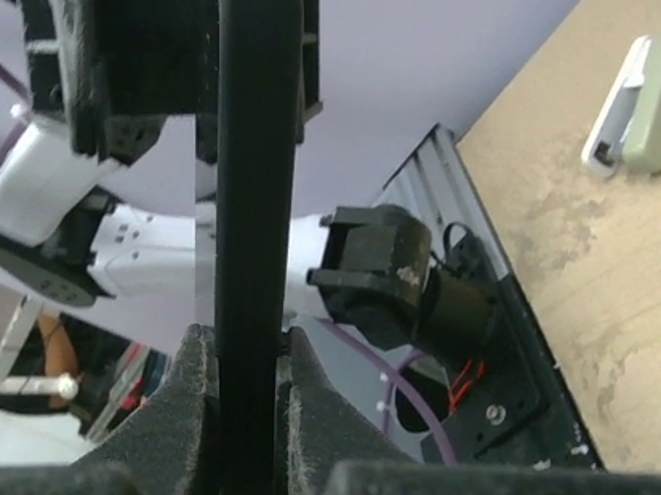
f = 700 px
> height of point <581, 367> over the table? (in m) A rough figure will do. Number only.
0.00
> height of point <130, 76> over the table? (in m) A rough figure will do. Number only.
0.34
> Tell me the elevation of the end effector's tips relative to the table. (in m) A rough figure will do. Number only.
0.30
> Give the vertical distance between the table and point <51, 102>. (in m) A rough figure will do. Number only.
0.36
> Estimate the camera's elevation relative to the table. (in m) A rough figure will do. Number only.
0.35
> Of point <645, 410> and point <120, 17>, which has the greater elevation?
point <120, 17>
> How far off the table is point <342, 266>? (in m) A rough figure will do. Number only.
0.15
